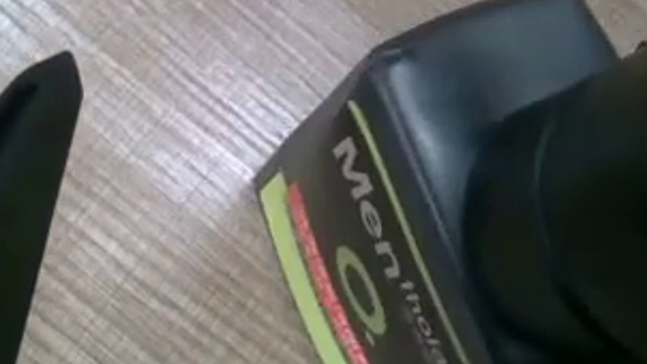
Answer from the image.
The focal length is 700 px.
Q1. Work out whether point [181, 307] or point [31, 243] is the more distant one.
A1. point [181, 307]

Q2. Estimate depth: point [275, 54]. In millimetres, please.
A2. 182 mm

Q3. Is it more than 160 mm from the camera to the dark box located at [438, 260]?
A3. no

Q4. Can you measure the dark box located at [438, 260] to point [275, 54]? In millimetres, please.
A4. 100 mm

Q5. What's the distance from my viewpoint to point [236, 153]? In millimetres, please.
A5. 175 mm

Q6. What is the distance between the camera and point [13, 251]? In millimetres, please.
A6. 93 mm

